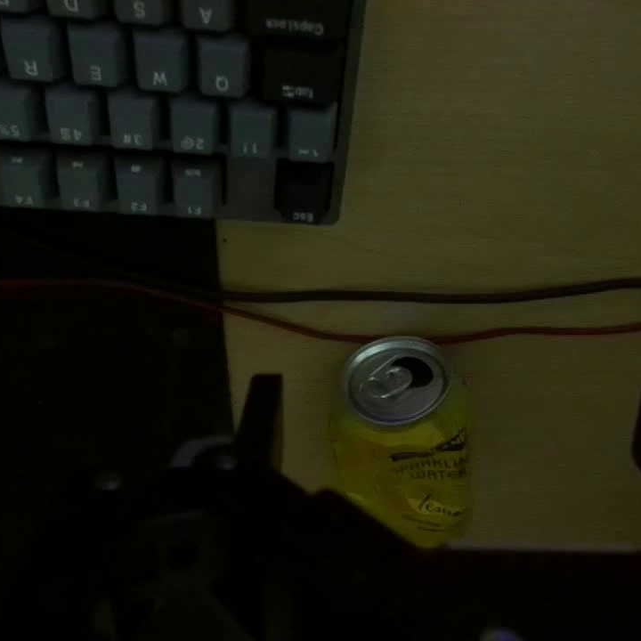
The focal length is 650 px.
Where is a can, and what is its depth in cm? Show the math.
Location: (401, 472)
Edges: (330, 444), (469, 441)
Span in the image = sqrt((469 - 330)**2 + (444 - 441)**2) = 139 px
Real span ~ 6.8 cm
Distance from the camera = focal length * real span / span in the image = 650 * 6.8 / 139 = 31.8 cm
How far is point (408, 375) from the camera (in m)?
0.32
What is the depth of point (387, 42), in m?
0.23
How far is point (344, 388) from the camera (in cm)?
31.7
